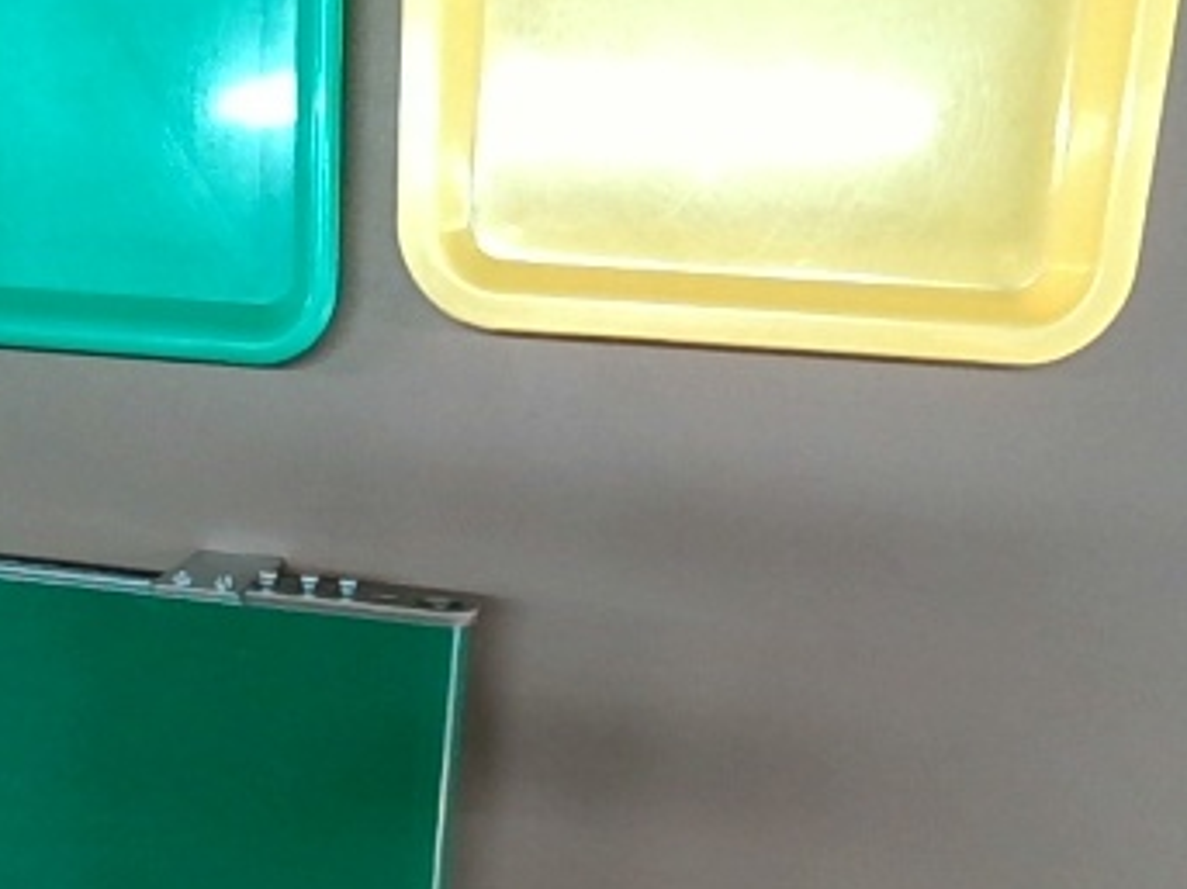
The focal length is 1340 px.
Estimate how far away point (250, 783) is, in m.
0.492
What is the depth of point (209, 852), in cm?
49.8
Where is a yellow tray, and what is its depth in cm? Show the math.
Position in the image: (773, 70)
Endpoints: (406, 79), (1164, 79)
Span in the image = 1164 - 406 = 758 px
Real span ~ 26.4 cm
Depth = focal length * real span / span in the image = 1340 * 26.4 / 758 = 46.7 cm
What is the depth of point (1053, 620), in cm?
53.2
